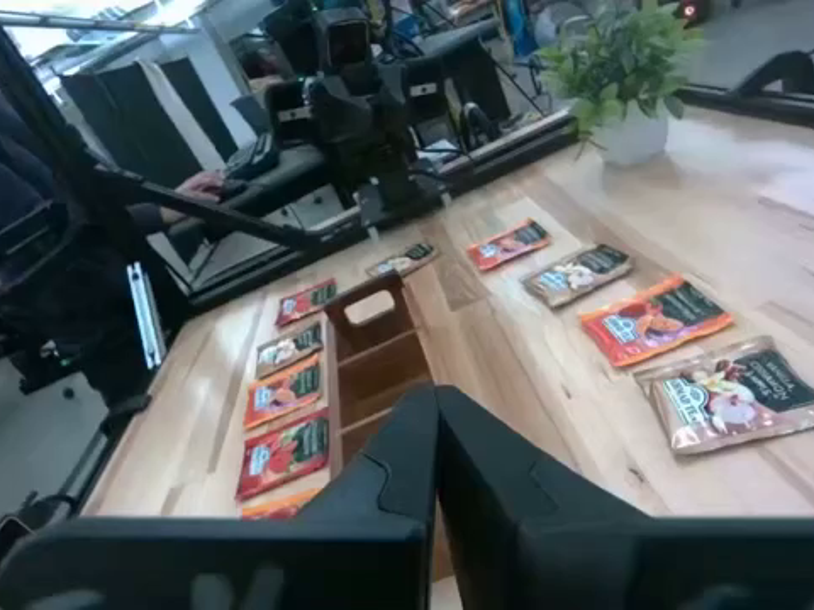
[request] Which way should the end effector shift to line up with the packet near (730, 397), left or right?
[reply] Right.
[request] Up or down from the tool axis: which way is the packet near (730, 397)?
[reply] Down.
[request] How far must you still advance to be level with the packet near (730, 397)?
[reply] Around 157 millimeters.
